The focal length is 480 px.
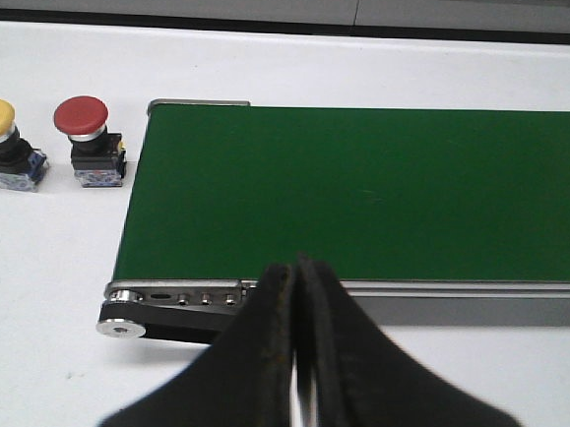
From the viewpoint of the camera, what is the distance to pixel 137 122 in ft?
1.502

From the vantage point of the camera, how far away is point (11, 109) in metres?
0.361

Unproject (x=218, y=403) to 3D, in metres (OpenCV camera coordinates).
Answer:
(-0.008, 0.024, 0.063)

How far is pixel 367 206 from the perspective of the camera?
0.330m

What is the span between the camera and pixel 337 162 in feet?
1.148

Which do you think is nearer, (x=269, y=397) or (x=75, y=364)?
(x=269, y=397)

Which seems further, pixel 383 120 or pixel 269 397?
pixel 383 120

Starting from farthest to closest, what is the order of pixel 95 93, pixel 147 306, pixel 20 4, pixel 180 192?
pixel 20 4
pixel 95 93
pixel 180 192
pixel 147 306

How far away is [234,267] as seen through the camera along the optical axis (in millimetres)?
301

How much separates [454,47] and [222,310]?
1.340 ft

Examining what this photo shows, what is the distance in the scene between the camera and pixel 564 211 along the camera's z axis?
13.07 inches

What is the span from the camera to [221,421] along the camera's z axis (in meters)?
0.059

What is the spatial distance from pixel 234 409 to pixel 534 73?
56.1cm

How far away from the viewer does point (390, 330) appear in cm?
35.6

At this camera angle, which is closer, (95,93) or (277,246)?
(277,246)

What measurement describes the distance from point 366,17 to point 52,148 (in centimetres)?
35.2

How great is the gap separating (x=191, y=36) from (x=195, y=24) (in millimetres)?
20

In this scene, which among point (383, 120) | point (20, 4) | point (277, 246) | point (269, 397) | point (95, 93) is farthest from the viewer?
point (20, 4)

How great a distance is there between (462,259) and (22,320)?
303 millimetres

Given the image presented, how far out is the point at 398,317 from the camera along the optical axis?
36.1 cm

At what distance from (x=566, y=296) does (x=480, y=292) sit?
2.29 inches

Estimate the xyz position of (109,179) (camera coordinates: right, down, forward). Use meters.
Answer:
(-0.147, -0.029, 0.407)

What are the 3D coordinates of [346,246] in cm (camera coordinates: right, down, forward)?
(3.9, 2.1, 31.2)
